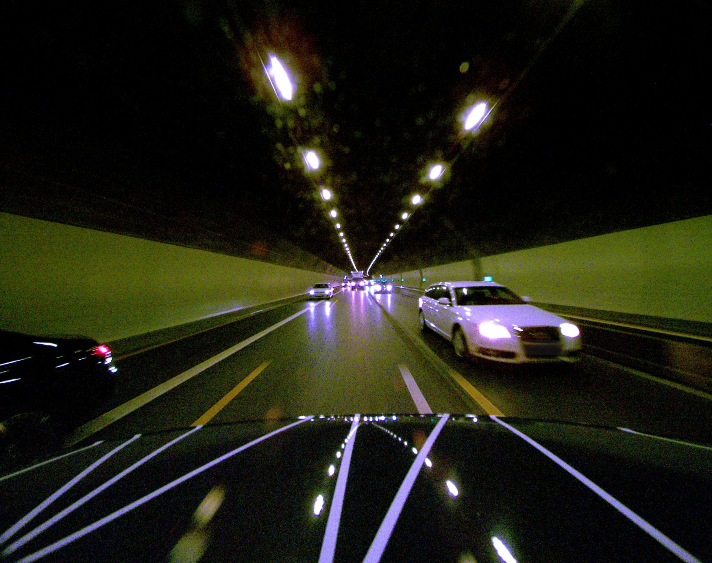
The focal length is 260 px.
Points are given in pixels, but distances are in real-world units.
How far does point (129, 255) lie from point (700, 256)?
54.7 feet

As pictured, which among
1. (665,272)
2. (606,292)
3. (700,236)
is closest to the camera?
(700,236)

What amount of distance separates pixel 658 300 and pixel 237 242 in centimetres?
1717

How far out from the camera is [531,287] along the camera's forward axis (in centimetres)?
1484

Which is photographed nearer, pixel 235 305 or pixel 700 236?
pixel 700 236

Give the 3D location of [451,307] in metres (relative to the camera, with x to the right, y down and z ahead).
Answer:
(2.41, 0.67, 6.61)

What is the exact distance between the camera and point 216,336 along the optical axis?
8584mm

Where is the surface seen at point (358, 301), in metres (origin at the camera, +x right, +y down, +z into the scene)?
(0.21, 1.55, 19.97)

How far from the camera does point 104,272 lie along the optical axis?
24.0 ft

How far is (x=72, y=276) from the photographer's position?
21.4ft

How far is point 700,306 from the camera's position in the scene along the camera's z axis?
736cm

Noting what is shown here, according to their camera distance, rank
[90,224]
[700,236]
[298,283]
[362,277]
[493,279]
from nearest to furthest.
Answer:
[90,224] < [700,236] < [493,279] < [298,283] < [362,277]

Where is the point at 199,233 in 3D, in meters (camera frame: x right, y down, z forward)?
(-6.32, -1.93, 10.71)

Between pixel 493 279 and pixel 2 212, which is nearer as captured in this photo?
pixel 2 212

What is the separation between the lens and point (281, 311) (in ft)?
49.5

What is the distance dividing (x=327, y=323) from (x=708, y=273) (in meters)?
11.6

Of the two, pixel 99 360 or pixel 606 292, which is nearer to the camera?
pixel 99 360

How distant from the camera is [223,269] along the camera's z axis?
1355 centimetres

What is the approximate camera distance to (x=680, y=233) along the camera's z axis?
7.77 m

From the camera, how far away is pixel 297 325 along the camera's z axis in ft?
33.1

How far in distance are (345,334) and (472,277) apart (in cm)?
1826

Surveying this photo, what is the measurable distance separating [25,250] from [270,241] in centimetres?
1237

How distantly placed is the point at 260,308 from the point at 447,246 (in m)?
18.6
